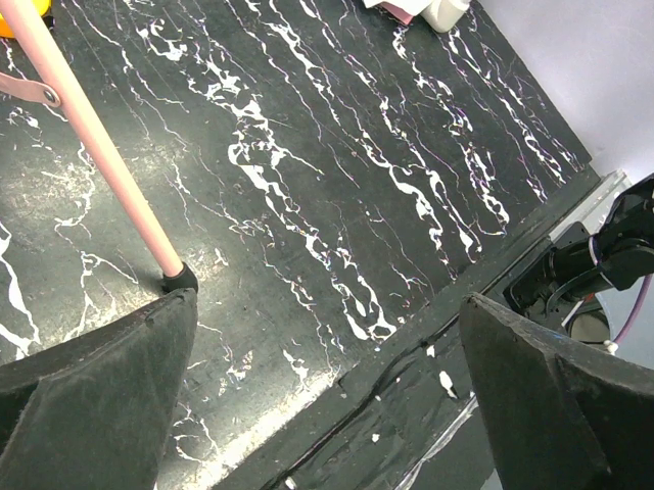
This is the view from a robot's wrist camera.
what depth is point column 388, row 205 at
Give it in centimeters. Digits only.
44.5
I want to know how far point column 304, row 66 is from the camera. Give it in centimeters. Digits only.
46.3
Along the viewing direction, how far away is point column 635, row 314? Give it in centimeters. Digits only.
51.9
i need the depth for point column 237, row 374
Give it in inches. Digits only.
12.5
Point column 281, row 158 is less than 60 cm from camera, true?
Yep.
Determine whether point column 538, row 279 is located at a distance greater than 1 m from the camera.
Nope.
